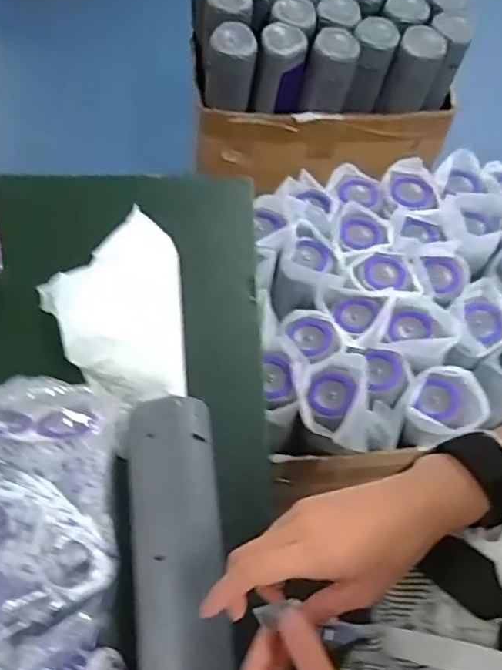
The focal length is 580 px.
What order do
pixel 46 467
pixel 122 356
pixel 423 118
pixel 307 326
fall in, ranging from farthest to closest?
pixel 423 118 > pixel 307 326 > pixel 122 356 > pixel 46 467

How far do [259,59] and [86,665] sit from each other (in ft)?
3.42

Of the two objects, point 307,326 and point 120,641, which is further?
point 307,326

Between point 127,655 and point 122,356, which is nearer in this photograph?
point 127,655

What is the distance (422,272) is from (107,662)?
0.70m

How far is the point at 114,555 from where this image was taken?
1.646 ft

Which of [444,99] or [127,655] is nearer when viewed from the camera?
[127,655]

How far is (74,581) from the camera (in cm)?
47.5

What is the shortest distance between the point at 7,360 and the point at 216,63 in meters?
0.72

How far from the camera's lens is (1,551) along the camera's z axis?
0.46m

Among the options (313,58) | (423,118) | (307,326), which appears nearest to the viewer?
(307,326)

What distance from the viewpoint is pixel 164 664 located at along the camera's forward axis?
44.1cm

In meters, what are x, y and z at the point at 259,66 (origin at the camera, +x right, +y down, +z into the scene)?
(0.007, -0.459, 1.162)

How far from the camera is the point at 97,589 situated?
0.48 meters

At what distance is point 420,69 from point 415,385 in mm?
669

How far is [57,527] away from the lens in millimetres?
473

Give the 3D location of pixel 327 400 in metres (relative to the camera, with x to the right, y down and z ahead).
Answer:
(0.101, 0.094, 0.792)

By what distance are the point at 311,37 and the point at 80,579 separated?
1.02 metres

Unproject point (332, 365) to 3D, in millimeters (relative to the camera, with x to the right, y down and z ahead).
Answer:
(108, 48, 816)

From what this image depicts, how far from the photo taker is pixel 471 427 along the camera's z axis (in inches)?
31.76

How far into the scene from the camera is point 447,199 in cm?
97.6

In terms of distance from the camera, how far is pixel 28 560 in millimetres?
461

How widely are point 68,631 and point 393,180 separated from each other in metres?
0.83
